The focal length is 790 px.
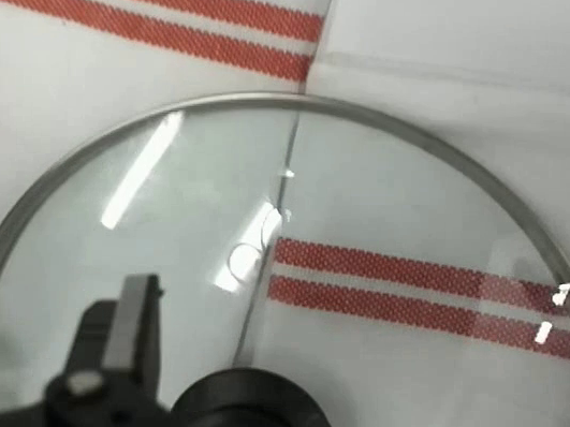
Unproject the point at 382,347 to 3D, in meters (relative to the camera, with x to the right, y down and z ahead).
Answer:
(0.035, 0.048, 0.287)

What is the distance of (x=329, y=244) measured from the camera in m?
0.284

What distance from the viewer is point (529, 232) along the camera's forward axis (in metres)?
0.275

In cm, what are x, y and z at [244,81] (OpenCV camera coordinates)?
(-1.5, -4.7, 27.9)

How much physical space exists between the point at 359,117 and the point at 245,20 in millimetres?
52

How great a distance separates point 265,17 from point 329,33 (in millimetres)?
23

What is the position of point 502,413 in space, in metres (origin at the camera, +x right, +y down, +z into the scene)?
(0.077, 0.071, 0.286)

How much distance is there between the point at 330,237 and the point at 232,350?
0.057 metres

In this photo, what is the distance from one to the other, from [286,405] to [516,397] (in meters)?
0.082

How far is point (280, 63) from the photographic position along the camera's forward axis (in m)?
0.277

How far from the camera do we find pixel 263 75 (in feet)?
0.912

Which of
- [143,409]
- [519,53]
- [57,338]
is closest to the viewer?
[143,409]

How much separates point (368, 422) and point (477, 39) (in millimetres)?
141

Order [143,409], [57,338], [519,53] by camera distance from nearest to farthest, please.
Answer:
[143,409] < [519,53] < [57,338]

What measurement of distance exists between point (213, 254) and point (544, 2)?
0.142 meters

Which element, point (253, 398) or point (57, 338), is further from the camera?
point (57, 338)

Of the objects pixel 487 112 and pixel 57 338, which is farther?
pixel 57 338

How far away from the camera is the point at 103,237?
0.963 ft

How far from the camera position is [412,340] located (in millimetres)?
286

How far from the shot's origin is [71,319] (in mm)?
301

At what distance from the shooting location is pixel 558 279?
0.276 metres

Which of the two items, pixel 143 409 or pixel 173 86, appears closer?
pixel 143 409

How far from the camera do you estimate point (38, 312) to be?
0.990 ft
